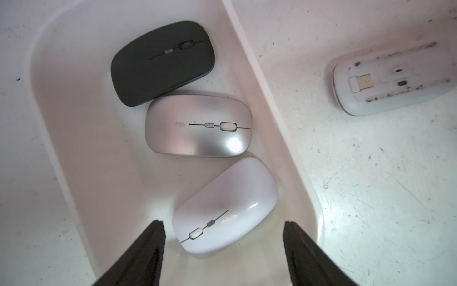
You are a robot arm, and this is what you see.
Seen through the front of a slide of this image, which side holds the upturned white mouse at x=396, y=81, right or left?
right
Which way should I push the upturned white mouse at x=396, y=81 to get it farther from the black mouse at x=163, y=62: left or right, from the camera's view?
right
